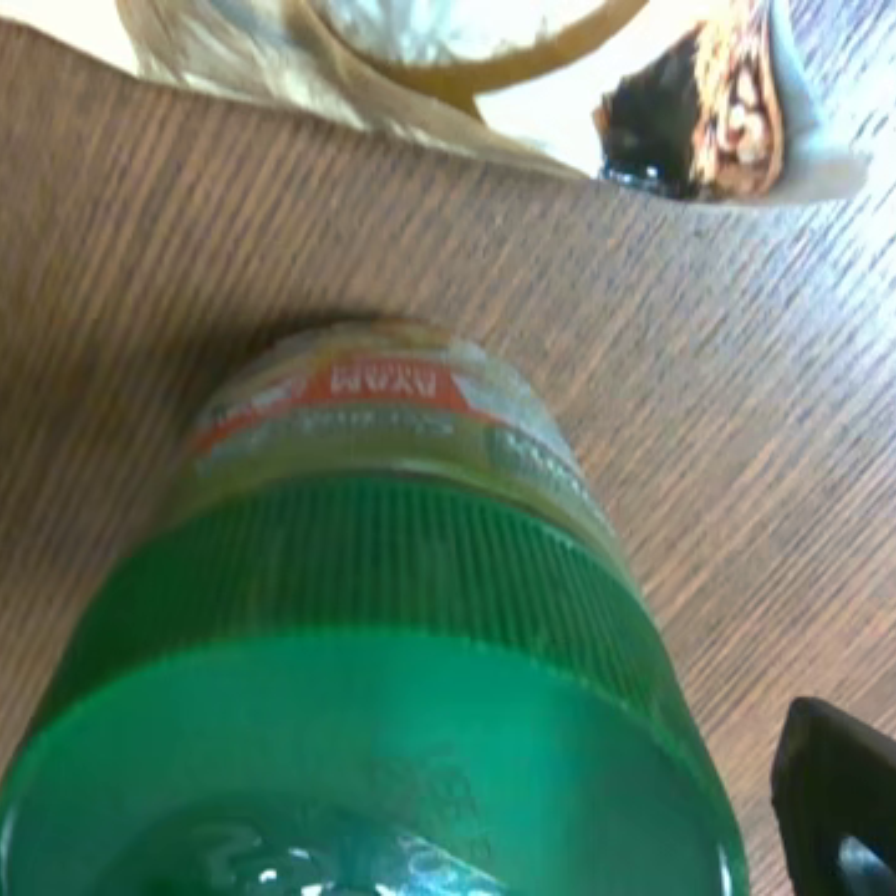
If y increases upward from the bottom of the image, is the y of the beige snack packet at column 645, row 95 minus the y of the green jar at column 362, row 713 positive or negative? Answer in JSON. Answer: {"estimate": "positive"}
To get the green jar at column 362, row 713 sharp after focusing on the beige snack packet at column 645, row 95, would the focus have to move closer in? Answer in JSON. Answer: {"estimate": "yes"}
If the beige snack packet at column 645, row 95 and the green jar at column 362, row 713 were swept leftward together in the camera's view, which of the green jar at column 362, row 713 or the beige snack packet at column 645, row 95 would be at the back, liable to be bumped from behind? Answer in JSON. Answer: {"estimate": "the beige snack packet"}
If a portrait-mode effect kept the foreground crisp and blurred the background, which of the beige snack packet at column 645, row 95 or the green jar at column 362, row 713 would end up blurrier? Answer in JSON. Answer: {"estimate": "the beige snack packet"}
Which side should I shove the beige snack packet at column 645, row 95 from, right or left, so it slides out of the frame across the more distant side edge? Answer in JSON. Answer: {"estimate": "right"}
